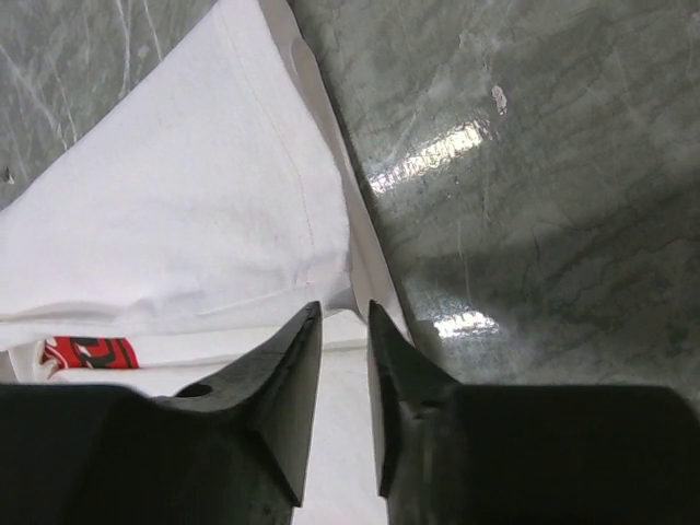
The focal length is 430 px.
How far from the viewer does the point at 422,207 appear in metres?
0.154

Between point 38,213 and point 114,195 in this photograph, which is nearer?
point 114,195

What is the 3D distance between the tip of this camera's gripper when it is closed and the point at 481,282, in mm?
49

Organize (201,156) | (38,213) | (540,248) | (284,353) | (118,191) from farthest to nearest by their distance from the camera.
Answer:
(38,213)
(118,191)
(201,156)
(540,248)
(284,353)

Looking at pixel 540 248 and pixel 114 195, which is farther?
pixel 114 195

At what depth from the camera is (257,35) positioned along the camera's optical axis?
16.1 centimetres

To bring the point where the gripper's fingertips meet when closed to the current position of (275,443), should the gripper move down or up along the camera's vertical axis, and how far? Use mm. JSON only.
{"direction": "down", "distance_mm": 19}

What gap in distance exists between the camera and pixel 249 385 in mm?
79

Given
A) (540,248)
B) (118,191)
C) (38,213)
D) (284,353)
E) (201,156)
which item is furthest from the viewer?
(38,213)

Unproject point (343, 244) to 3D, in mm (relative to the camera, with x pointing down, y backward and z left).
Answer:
(-6, -163, 6)

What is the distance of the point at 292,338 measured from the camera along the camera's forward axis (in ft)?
0.358

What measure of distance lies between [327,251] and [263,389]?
0.095 meters

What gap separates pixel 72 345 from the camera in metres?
0.343

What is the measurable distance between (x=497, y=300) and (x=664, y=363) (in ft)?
0.169

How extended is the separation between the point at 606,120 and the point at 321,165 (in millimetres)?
95

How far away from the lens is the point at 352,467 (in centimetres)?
21.2

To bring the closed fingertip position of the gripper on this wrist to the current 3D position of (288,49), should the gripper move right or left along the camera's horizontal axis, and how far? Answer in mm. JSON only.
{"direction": "left", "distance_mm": 21}

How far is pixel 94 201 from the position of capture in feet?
0.848

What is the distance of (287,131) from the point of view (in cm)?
16.8

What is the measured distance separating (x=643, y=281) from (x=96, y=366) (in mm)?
364

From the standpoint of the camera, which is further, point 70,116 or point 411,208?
point 70,116

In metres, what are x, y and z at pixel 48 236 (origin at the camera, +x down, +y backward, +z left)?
(-0.016, -0.298, 0.217)

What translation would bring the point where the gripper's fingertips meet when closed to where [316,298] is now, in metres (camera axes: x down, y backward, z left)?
(-0.003, -0.026, 0.012)

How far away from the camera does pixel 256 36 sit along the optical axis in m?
0.162

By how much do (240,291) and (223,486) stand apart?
0.151 meters

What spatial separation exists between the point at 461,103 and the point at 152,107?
6.08 inches

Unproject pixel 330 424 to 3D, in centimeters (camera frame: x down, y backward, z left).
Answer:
(8.1, -21.2, 1.4)
